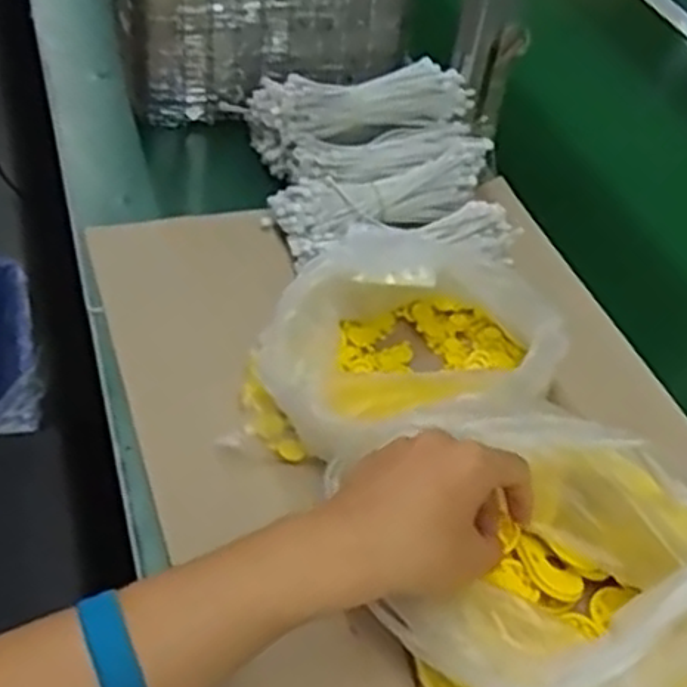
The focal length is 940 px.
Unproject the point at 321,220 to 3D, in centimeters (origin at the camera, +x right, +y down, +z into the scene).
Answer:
(-1.7, -9.7, 75.1)

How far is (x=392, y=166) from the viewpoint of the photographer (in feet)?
2.690

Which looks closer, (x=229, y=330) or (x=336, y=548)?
(x=336, y=548)

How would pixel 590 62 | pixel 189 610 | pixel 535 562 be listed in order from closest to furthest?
pixel 189 610 < pixel 535 562 < pixel 590 62

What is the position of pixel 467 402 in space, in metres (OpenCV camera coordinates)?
(0.075, 0.036, 0.565)

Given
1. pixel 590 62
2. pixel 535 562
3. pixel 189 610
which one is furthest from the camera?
pixel 590 62

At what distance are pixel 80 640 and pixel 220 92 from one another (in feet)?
1.878

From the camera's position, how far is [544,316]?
2.113ft

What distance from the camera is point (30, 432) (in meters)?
1.153

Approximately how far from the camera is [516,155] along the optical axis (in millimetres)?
1737

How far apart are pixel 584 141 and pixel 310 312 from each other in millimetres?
1229

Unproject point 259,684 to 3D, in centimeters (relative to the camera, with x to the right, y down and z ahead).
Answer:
(-4.3, 17.5, 48.2)

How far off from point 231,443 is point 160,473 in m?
0.258

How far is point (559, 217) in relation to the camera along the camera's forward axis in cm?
176.6

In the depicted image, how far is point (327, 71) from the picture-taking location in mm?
883

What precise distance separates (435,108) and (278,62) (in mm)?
151

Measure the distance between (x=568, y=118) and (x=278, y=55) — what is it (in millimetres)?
976

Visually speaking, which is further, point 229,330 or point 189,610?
point 229,330

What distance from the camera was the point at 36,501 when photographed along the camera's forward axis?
113.6 cm

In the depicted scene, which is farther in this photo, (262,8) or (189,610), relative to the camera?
(262,8)

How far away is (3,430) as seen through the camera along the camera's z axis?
3.767 ft

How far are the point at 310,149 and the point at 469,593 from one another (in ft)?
1.399

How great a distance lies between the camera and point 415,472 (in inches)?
18.73
